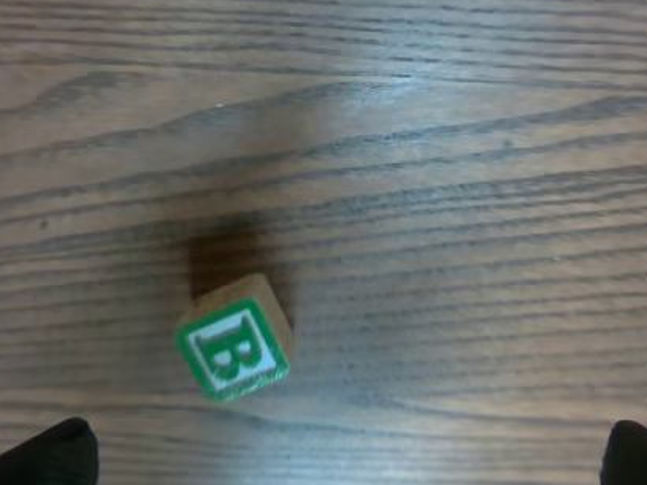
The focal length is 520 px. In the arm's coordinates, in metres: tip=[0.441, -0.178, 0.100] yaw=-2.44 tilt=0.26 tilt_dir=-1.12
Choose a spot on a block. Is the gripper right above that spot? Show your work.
Block: pixel (233, 336)
Where the gripper would land: (323, 300)
Gap right in the image ≈ -0.029 m
Gap up in the image ≈ -0.004 m
Image right, in the arm's axes = (cos(yaw), sin(yaw)) = (cos(-2.44), sin(-2.44)) = (-0.764, -0.645)
Image up, in the arm's axes = (-sin(yaw), cos(yaw)) = (0.645, -0.764)
Move = gap right × image right + gap up × image up = -0.029 × (-0.764, -0.645) + (-0.004) × (0.645, -0.764) = (0.020, 0.022) m
Target = tip + move = (0.441, -0.178) + (0.020, 0.022) = (0.461, -0.156) m
Length of the move = √(0.020² + 0.022²) = 0.030 m
Lined up (within 0.02 m)? 0.030 ≥ 0.02, so no
